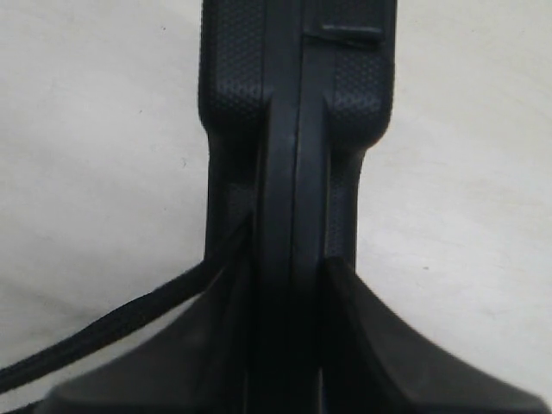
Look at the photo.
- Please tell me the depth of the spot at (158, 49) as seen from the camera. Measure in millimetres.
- Depth: 318 mm.
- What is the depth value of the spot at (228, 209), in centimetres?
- It's 14.1 cm away.
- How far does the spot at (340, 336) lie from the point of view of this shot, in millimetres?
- Maybe 93 mm.
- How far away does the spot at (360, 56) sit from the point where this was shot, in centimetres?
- Its depth is about 11.7 cm.
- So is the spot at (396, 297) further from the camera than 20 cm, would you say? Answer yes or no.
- Yes
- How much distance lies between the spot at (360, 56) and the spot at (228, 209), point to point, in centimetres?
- 6.3 cm or so.
